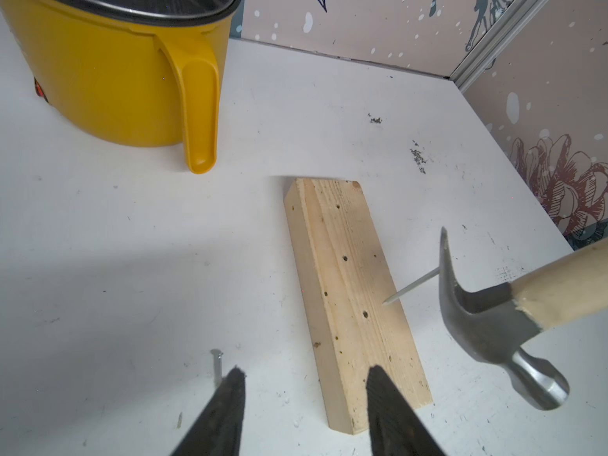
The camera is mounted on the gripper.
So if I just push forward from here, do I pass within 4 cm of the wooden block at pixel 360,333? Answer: No
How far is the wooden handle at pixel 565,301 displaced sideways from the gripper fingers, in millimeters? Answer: About 148 mm to the right, I think.
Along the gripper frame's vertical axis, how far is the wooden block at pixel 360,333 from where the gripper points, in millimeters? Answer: Move the gripper 78 mm down.
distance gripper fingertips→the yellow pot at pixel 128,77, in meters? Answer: That's about 0.218 m.
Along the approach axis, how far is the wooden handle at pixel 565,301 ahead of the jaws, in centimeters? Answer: The wooden handle at pixel 565,301: 5.3 cm.
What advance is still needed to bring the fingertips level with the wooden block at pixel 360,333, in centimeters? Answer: Something like 9.2 cm.
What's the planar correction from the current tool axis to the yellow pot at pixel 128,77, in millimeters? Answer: Move the gripper 126 mm to the left and 94 mm up.
